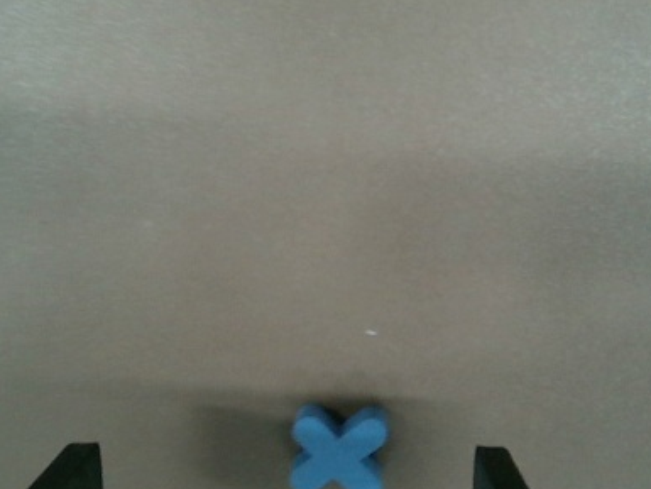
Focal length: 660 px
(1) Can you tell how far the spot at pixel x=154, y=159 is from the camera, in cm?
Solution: 16.7
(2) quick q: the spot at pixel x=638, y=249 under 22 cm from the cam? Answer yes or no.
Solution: Yes
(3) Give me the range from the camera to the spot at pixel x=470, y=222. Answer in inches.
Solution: 6.6
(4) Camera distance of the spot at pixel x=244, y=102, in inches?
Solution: 6.4
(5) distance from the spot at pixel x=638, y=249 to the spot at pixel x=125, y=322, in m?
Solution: 0.134
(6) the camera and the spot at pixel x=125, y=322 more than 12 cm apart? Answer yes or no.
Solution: Yes
